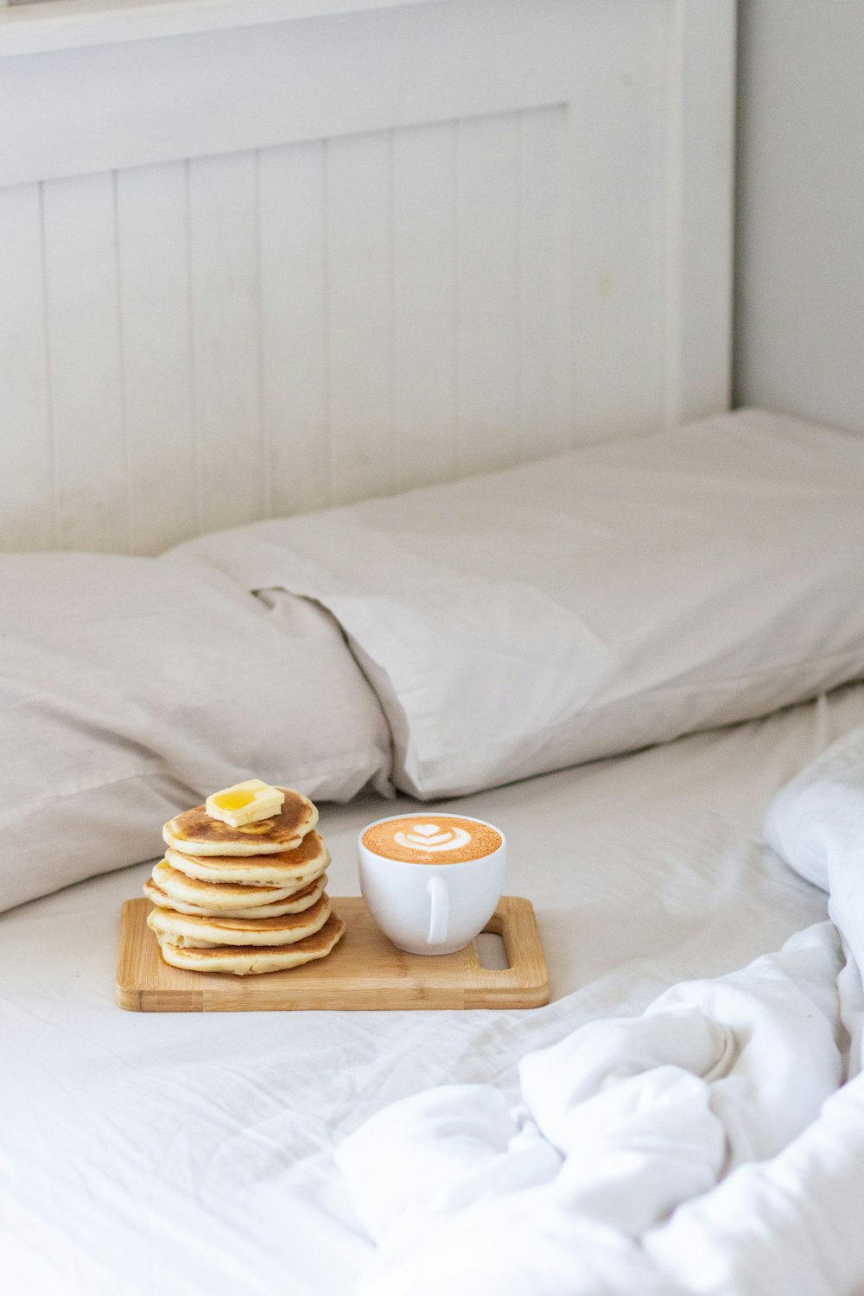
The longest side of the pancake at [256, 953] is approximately 0.11 m.
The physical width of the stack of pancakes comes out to 0.11 m.
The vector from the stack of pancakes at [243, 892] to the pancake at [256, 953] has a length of 0.04 m.
